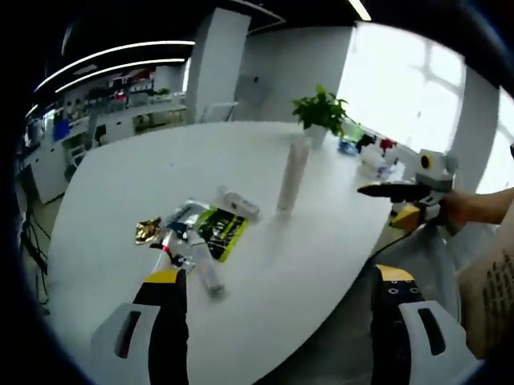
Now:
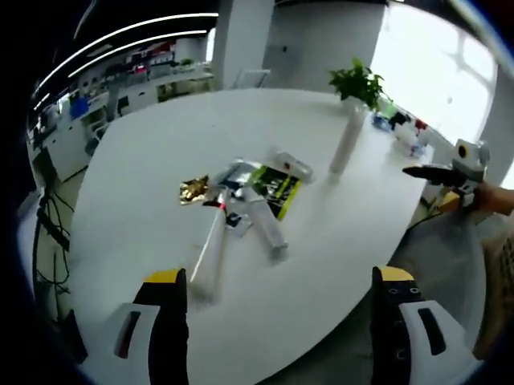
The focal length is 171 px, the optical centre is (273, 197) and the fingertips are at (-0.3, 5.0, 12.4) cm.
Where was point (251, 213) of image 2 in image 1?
[193, 255]
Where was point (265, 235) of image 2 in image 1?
[203, 276]
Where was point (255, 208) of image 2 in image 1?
[195, 250]
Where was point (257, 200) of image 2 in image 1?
[196, 244]
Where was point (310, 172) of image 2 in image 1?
[256, 211]
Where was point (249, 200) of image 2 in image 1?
[190, 243]
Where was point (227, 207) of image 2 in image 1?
[171, 249]
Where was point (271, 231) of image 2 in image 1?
[207, 273]
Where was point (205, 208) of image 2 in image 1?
[151, 250]
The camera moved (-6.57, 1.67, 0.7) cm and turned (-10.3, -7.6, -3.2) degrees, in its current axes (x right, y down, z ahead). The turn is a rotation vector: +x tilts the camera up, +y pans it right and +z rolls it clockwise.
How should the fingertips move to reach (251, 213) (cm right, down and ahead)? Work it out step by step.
Match in image 1: (193, 255)
Lens distortion: too large to triangulate
Estimated depth ≈ 25.8 cm
Right of the camera = (x - centre x) * depth / focal length = (251 - 273) * 25.8 / 171 = -3.3 cm
Down from the camera = (y - centre y) * depth / focal length = (213 - 197) * 25.8 / 171 = 2.4 cm
From the fingertips = (right, down, depth) - fingertips = (-3.3, 2.4, 25.8) - (-0.3, 5.0, 12.4) = (-3.0, -2.6, 13.4) cm
If I closed now, would that point be between the fingertips? no
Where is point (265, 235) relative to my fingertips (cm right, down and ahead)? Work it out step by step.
Match in image 1: (203, 276)
Lens distortion: too large to triangulate
Estimated depth ≈ 23.3 cm
Right of the camera = (x - centre x) * depth / focal length = (265 - 273) * 23.3 / 171 = -1.1 cm
Down from the camera = (y - centre y) * depth / focal length = (235 - 197) * 23.3 / 171 = 5.2 cm
From the fingertips = (right, down, depth) - fingertips = (-1.1, 5.2, 23.3) - (-0.3, 5.0, 12.4) = (-0.8, 0.2, 10.9) cm
If I closed now, would that point be between the fingertips? no
